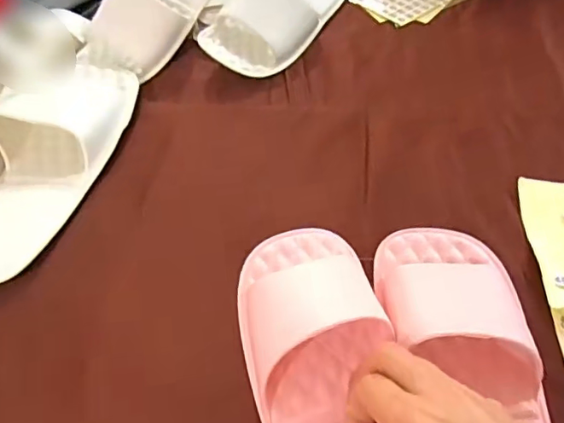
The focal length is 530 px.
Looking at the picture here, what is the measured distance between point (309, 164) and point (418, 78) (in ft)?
0.546

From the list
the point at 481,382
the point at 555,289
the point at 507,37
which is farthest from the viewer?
the point at 507,37

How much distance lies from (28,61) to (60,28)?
5.2cm

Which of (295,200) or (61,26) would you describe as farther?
(61,26)

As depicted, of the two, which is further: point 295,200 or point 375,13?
point 375,13

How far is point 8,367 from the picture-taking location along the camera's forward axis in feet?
1.288

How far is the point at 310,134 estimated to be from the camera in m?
0.523

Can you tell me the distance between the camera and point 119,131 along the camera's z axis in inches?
20.71

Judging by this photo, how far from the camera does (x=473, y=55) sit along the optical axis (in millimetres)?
578

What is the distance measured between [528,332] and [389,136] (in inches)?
8.78

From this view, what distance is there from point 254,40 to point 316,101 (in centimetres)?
11.6

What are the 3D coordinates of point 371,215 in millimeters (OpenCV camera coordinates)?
(76, 3, 453)

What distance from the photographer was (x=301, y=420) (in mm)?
343

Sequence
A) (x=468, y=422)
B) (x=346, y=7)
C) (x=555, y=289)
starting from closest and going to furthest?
(x=468, y=422) < (x=555, y=289) < (x=346, y=7)

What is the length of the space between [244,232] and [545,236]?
24.6 centimetres

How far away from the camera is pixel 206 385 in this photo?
15.99 inches

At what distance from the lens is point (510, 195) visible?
45.2 cm

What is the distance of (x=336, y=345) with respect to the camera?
37.2cm

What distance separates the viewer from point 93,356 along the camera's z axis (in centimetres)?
40.1

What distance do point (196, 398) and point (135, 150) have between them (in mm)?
246

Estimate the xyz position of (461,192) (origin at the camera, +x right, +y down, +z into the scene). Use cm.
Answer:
(15.5, -1.7, 46.0)

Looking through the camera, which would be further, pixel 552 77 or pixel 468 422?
pixel 552 77

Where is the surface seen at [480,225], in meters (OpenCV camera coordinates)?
(0.162, 0.011, 0.433)
